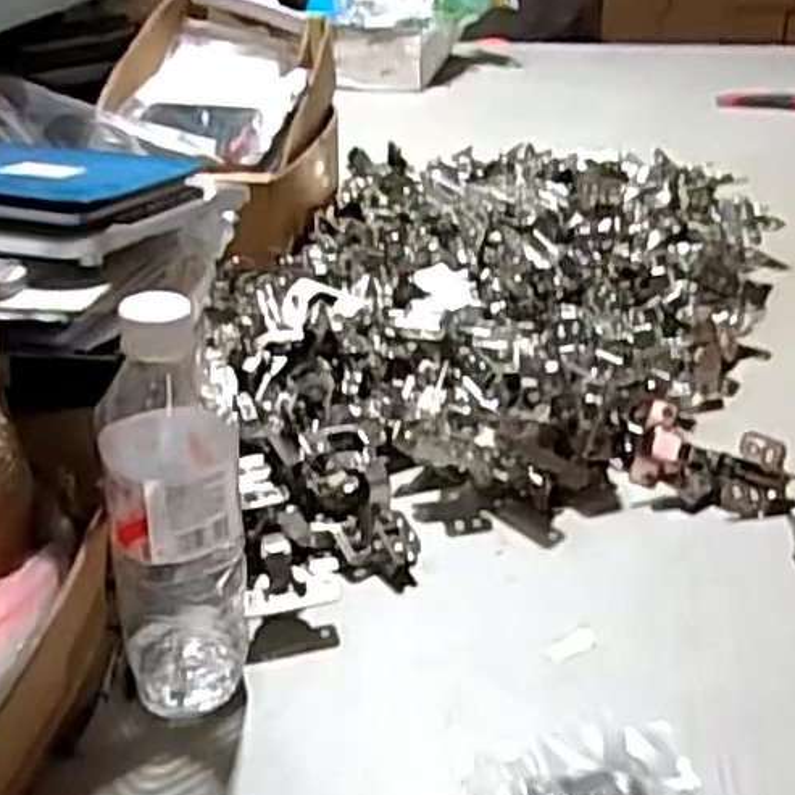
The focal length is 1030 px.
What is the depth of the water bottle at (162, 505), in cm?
52.3
